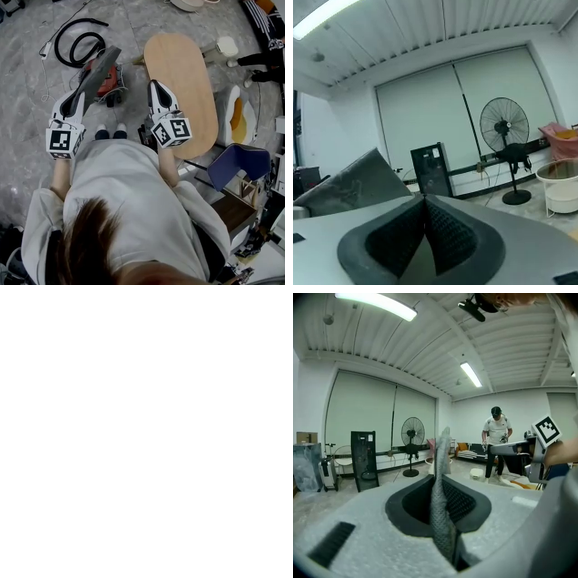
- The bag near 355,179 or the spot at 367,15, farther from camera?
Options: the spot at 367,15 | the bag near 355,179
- the spot at 367,15
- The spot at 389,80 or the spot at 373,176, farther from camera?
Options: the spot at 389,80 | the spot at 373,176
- the spot at 389,80
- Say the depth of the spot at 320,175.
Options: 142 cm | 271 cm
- 271 cm
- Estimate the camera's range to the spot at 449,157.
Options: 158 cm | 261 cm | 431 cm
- 261 cm
